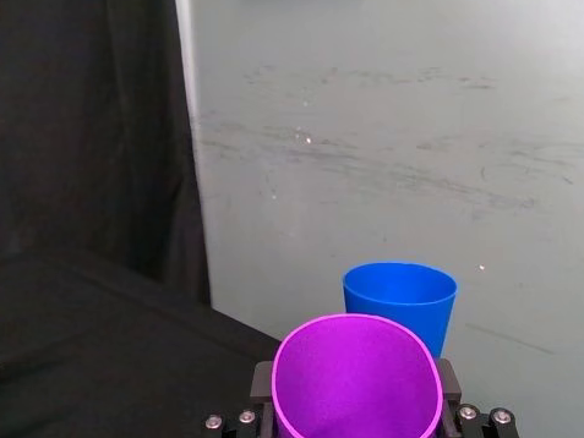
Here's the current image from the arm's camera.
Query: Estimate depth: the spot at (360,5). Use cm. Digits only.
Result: 69.5
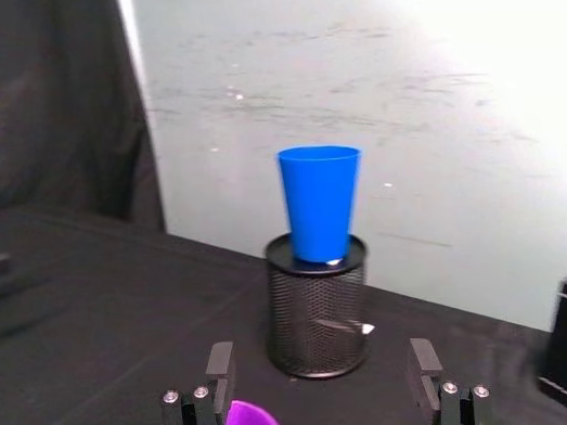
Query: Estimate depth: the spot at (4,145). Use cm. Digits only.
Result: 82.0
